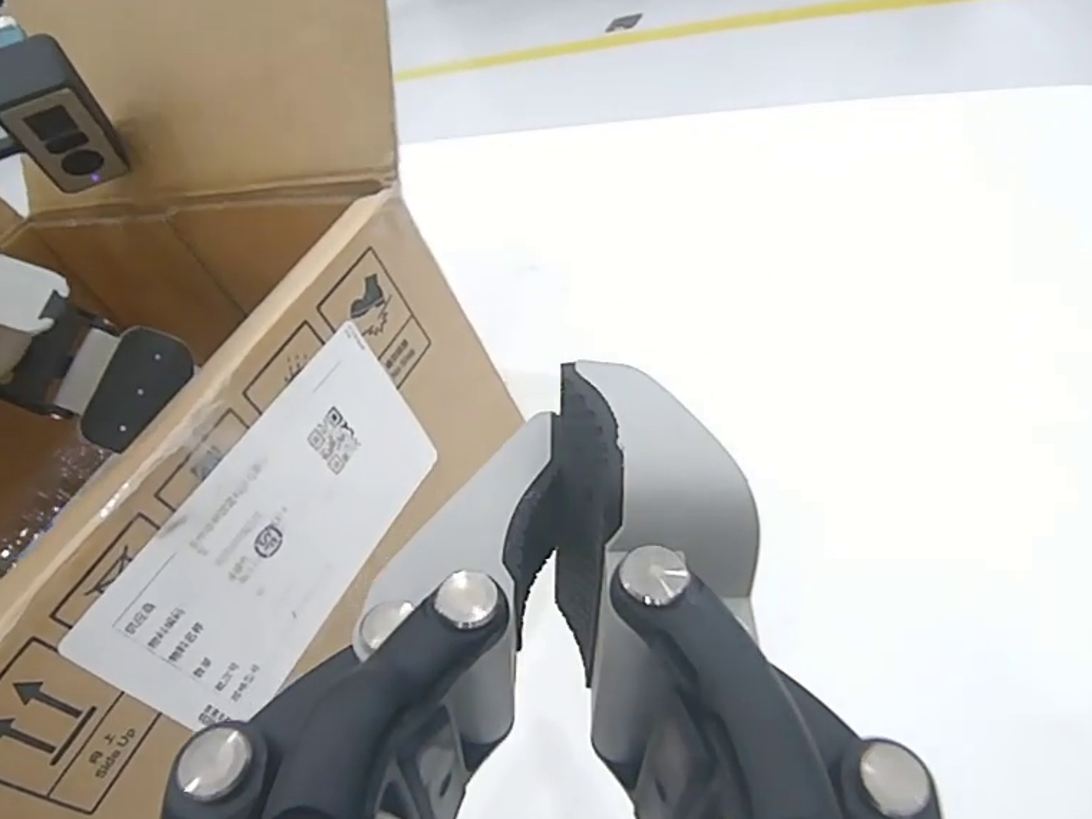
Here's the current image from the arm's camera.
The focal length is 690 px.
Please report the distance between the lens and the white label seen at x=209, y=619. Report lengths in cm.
20.5 cm
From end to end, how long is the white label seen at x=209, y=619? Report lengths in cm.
11.9 cm
